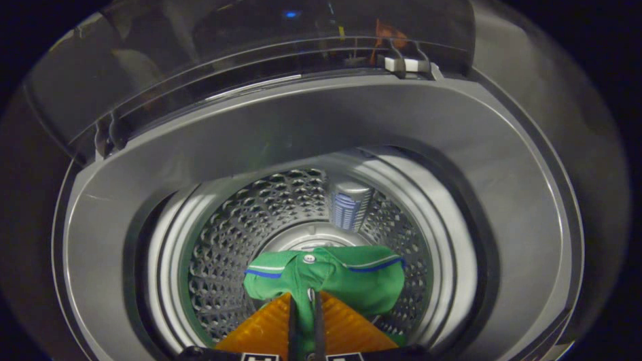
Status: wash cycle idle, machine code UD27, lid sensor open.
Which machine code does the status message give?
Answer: The machine code is UD27.
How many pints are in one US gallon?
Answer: Eight pints
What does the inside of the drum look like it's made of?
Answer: The drum looks like it is made of shiny metal.
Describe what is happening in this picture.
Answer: A gripper with orange fingers holds a green piece of clothing over the open drum of a top-loading washing machine.
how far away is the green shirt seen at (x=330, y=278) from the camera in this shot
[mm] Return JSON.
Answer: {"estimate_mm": 135}
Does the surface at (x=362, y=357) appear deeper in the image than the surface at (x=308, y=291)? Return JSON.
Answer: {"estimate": false}
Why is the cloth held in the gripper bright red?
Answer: The cloth isn't red; it is green with blue and white stripes.
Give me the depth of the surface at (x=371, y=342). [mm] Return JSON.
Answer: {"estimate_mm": 71}
